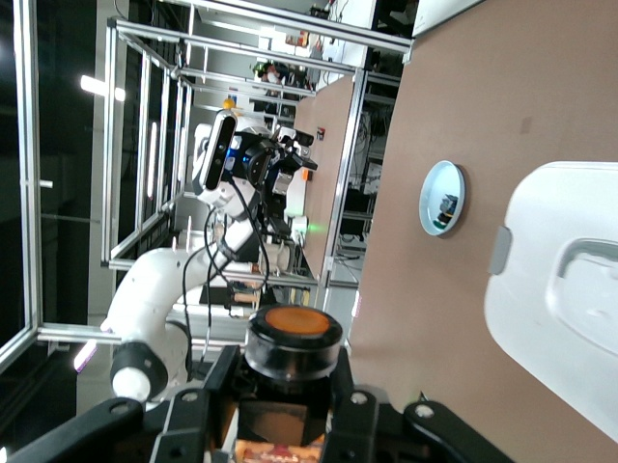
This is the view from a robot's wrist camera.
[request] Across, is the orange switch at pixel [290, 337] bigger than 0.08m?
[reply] nope
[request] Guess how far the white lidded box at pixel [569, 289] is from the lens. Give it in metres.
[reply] 0.388m
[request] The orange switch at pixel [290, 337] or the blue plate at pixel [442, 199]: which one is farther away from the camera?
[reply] the blue plate
